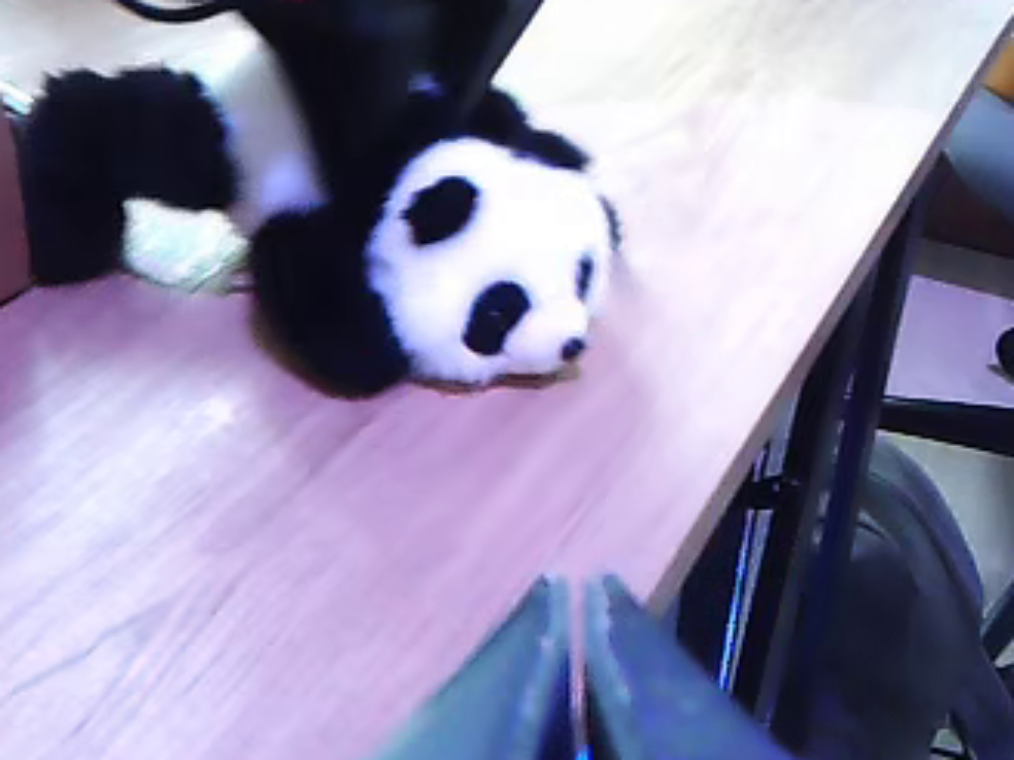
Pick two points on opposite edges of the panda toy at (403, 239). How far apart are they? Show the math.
True span: about 18.0 cm
Endpoints: (22, 176), (610, 274)
Apparent span = sqrt((610 - 22)^2 + (274 - 176)^2) = 596 px
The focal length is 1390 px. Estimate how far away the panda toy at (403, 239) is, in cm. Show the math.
Distance from the camera = focal length * true span / apparent span = 1390 * 18.0 / 596 = 42.0 cm
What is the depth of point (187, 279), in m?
0.439
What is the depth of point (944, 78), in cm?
60.0
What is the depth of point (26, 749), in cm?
28.6
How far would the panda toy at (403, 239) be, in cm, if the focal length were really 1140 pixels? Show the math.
Distance from the camera = focal length * true span / apparent span = 1140 * 18.0 / 596 = 34.4 cm
